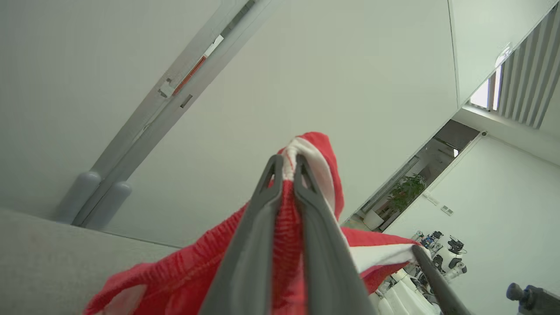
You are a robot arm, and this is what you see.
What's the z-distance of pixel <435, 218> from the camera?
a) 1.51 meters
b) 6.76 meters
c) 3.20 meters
c
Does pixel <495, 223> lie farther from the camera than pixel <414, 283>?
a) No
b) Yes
b
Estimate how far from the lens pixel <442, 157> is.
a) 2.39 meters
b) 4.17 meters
b
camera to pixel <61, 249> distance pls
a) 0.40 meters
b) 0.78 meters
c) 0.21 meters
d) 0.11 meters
c
